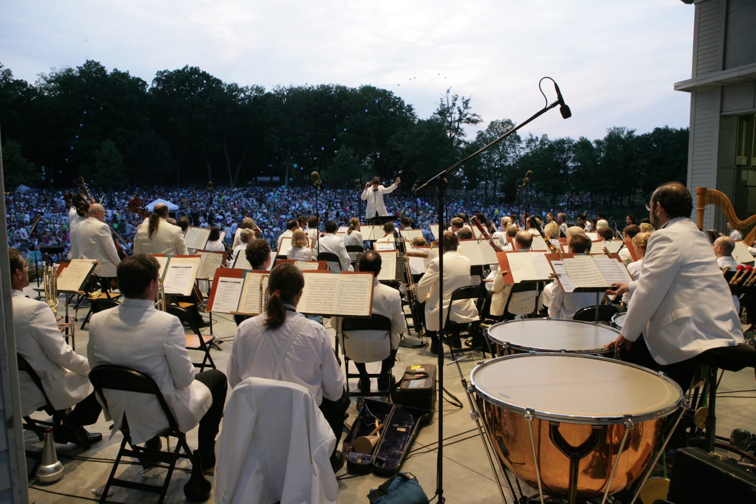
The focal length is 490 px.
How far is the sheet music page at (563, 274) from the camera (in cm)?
457.0
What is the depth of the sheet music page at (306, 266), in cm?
557.8
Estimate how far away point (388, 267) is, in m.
6.457
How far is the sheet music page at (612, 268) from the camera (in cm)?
440.6
